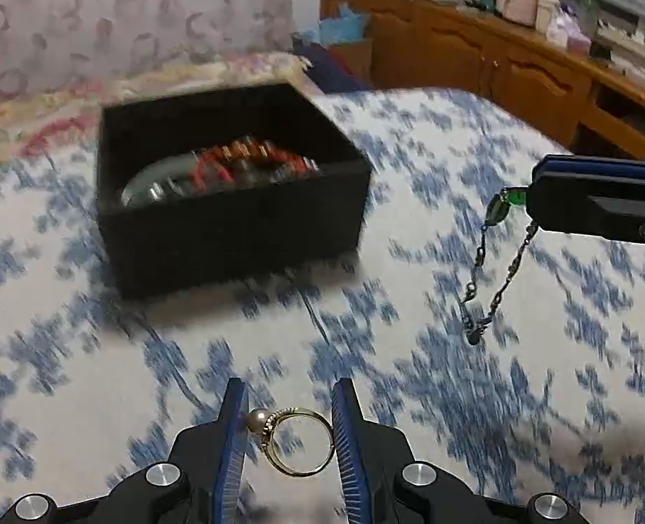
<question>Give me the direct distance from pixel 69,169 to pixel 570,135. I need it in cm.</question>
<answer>138.3</answer>
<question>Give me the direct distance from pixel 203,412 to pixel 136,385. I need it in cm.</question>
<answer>3.2</answer>
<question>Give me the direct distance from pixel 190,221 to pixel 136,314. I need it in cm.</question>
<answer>5.5</answer>
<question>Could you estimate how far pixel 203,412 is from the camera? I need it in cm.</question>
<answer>16.3</answer>
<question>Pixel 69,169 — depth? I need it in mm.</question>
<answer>292</answer>
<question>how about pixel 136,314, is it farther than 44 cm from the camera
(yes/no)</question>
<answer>No.</answer>
